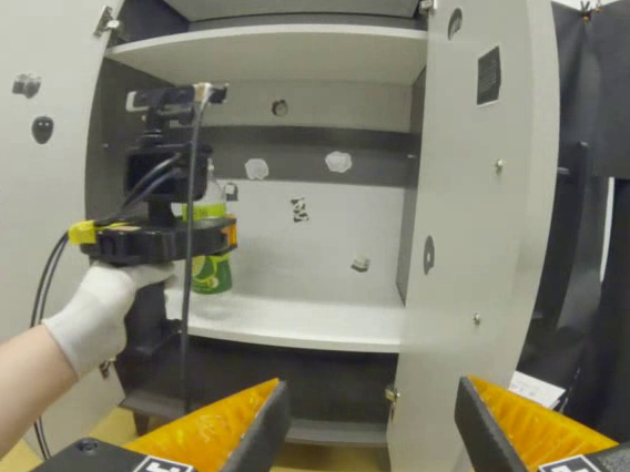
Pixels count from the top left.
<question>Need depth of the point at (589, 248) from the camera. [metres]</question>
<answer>0.800</answer>
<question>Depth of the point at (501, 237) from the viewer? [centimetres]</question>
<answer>15.9</answer>
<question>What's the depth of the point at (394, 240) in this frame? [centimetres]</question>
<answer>59.6</answer>
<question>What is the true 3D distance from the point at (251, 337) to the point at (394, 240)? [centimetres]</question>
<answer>31.3</answer>
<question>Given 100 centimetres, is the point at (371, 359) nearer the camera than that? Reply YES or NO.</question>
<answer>YES.</answer>
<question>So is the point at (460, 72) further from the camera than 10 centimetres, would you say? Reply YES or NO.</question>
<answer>YES.</answer>
